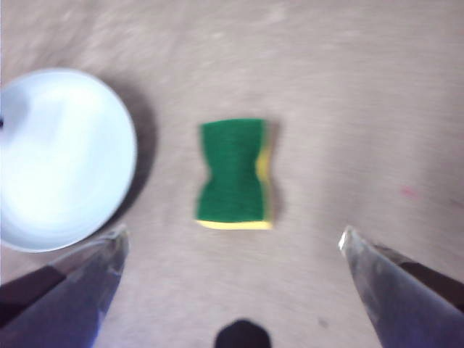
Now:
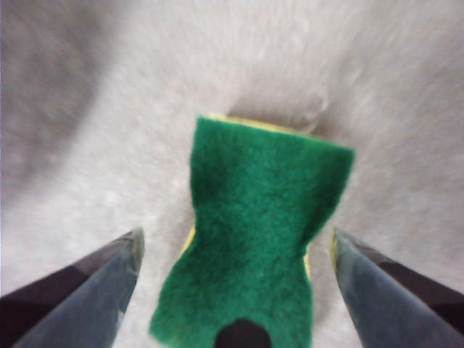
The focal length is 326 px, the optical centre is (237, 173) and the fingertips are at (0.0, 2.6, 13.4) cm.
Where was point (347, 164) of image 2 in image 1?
[261, 125]
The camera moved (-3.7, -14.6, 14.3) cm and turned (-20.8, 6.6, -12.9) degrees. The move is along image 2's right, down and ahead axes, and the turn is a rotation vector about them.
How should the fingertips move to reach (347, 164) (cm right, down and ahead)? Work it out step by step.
In image 1: (261, 125)
Lens distortion: small
Without the rotation = (261, 125) rotated by (20.8, -6.6, 12.9) degrees = (250, -4)
Parallax in y = -4 - 164 = -168 px
Pixels from centre = -4 - 173 = -177 px
Depth = (focal length × move down - pixels from centre × move ahead) / parallax = (326 × (-14.6) - (-177) × 14.3) / (-168) = (-4759.6 - (-2531.1)) / (-168) = -2228.5 / (-168) = 13.3 cm
Right of the camera = (x - centre x) × depth / focal length = (347 - 237) × 13.3 / 326 = 4.5 cm
Down from the camera = (y - centre y) × depth / focal length = (164 - 173) × 13.3 / 326 = -0.4 cm
Offset = (right, down, depth) - fingertips = (4.5, -0.4, 13.3) - (0.0, 2.6, 13.4) = (4.5, -3.0, -0.1) cm
Between the fingers? no
